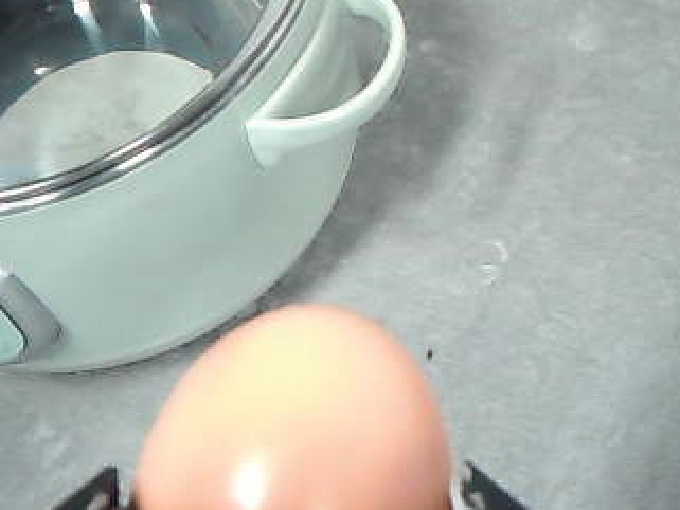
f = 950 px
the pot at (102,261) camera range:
321 mm.
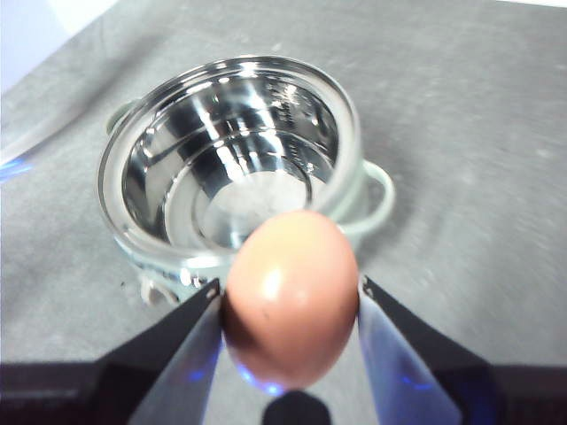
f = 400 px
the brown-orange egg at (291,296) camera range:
106 mm.
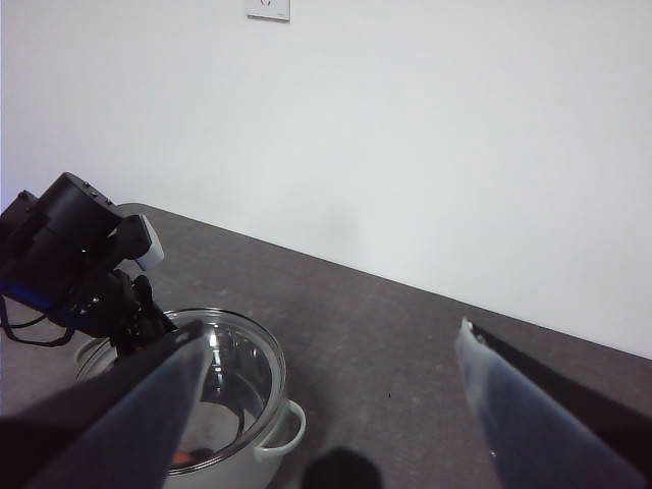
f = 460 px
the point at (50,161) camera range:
1159 mm.
